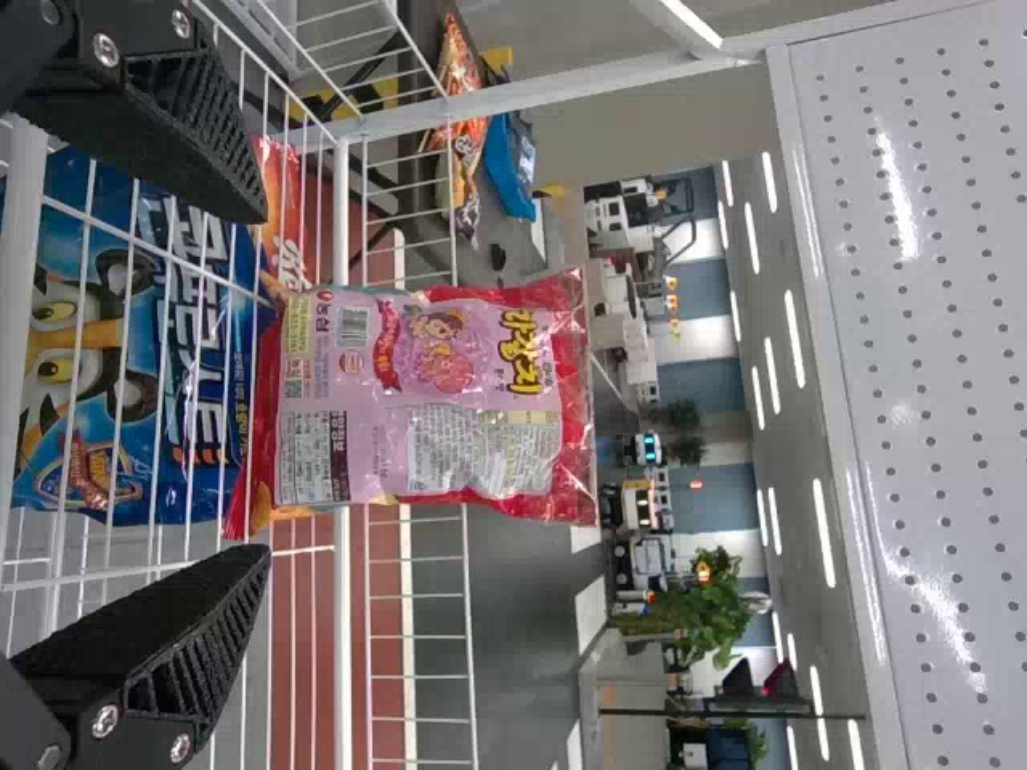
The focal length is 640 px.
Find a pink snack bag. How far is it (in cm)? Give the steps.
Location: (435, 400)
Edges: (275, 398), (589, 398)
Apparent span = 589 − 275 = 314 px
True span ≈ 19.7 cm
Depth = focal length × true span / apparent span = 640 × 19.7 / 314 = 40.2 cm
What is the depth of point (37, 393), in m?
0.394
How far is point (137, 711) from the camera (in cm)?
10.3
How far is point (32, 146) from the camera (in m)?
0.263
